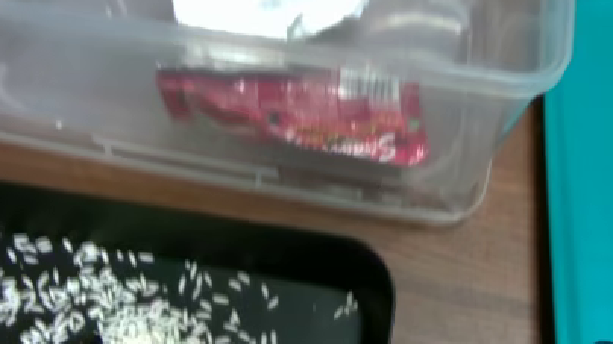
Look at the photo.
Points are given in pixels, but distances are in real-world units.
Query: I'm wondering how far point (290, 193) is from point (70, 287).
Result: 11.4 cm
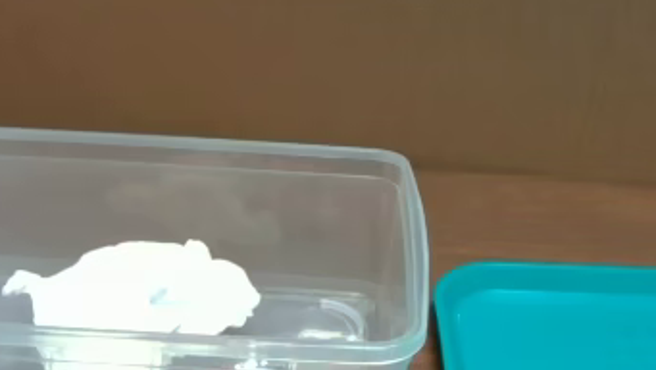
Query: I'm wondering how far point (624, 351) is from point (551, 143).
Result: 27.1 cm
